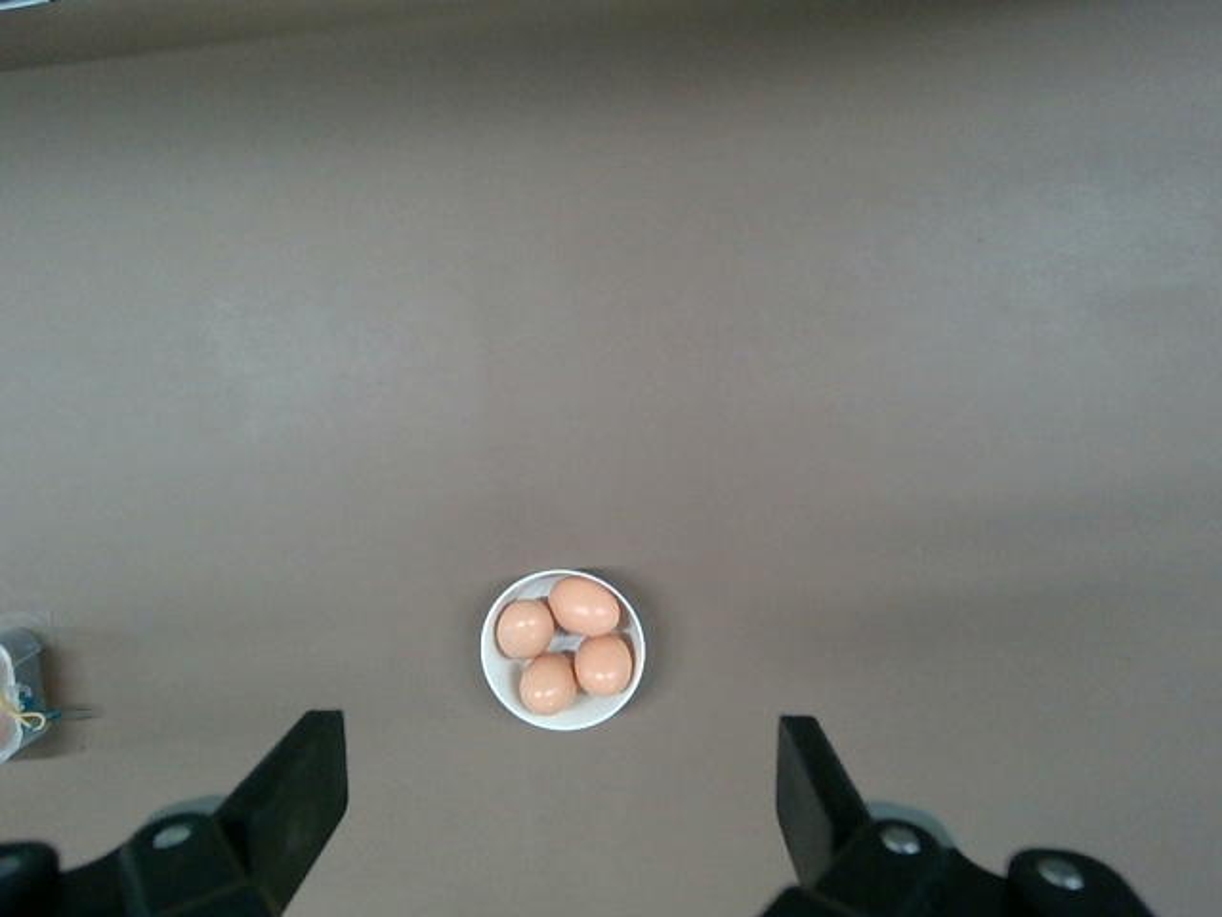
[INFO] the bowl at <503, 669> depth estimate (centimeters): 54.1
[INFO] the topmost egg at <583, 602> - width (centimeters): 4.9
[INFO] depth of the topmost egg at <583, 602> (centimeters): 52.2
